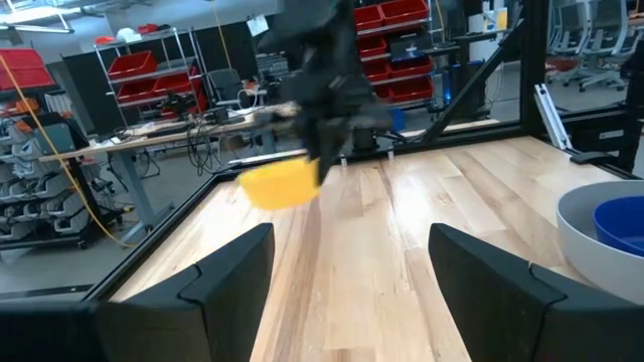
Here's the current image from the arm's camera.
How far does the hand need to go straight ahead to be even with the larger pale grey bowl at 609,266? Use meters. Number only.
0.145
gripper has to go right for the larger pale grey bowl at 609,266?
Yes.
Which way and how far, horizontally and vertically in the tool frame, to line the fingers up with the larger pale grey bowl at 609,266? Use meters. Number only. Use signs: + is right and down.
(0.238, 0.109)
